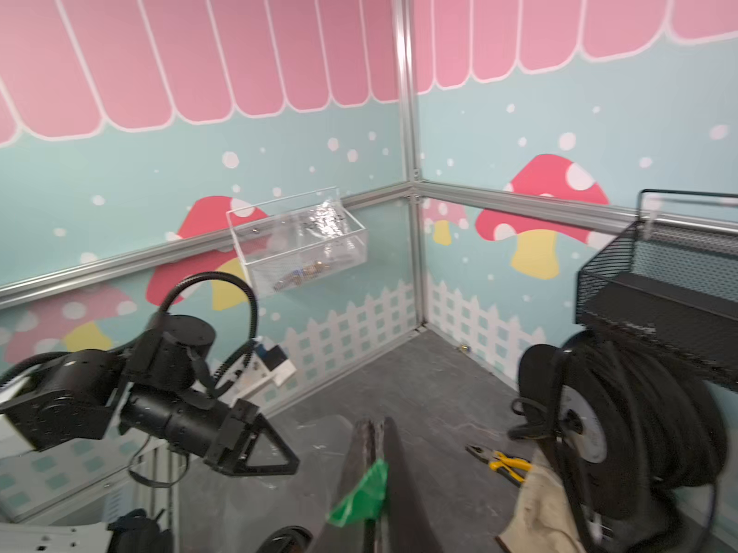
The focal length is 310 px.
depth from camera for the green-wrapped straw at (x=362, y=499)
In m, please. 0.067 m
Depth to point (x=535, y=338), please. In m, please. 0.635 m
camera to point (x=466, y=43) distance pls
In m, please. 0.563 m
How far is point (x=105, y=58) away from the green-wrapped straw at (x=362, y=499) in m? 0.653 m
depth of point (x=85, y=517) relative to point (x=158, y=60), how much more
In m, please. 0.131 m
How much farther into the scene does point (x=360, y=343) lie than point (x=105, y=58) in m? 0.389 m
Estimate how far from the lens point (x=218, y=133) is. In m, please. 0.554 m
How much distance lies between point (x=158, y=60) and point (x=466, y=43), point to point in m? 0.525 m
